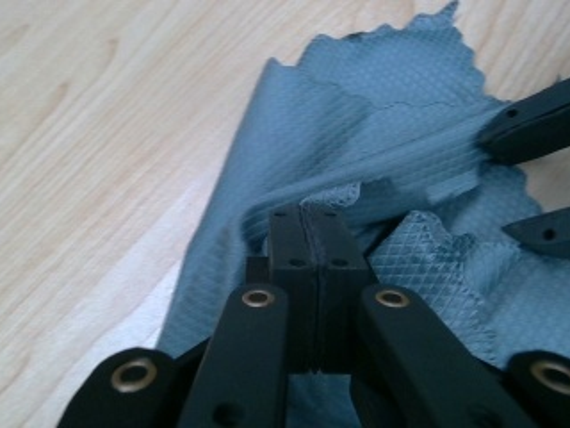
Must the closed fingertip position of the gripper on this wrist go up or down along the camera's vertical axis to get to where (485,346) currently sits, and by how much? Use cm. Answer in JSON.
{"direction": "down", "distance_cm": 2.6}

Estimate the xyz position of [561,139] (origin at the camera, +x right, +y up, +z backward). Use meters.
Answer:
(0.081, 0.022, -0.118)

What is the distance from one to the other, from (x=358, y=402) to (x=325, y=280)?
0.024m

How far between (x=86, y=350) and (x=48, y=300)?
2.7 centimetres

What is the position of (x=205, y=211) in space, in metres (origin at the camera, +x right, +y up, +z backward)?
(-0.029, 0.001, -0.141)

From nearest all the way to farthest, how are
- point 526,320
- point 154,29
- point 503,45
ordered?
point 526,320, point 503,45, point 154,29

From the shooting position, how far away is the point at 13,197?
6.40 inches

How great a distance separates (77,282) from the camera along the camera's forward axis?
142 millimetres

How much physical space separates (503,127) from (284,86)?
70mm

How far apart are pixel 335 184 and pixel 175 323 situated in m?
0.060

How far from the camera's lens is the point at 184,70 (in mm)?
175

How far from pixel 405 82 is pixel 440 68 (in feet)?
0.045

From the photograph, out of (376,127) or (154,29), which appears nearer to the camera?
(376,127)

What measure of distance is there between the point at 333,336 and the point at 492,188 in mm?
66

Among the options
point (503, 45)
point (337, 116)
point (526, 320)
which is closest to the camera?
point (526, 320)

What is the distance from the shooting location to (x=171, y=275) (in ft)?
0.453

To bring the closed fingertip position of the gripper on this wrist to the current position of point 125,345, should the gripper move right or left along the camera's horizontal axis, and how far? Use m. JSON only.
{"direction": "left", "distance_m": 0.059}

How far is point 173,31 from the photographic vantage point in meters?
0.186

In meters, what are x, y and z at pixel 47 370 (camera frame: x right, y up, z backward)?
(-0.084, -0.055, -0.131)

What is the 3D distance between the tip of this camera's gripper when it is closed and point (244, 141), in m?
0.038

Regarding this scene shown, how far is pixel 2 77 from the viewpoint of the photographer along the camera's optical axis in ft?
0.634

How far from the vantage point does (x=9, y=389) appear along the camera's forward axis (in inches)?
5.12

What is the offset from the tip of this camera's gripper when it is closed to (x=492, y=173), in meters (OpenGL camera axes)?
(0.055, 0.018, -0.001)

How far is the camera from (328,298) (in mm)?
78

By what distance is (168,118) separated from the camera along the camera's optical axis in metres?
0.166

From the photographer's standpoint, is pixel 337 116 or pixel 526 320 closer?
pixel 526 320

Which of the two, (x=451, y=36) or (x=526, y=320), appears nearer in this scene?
(x=526, y=320)
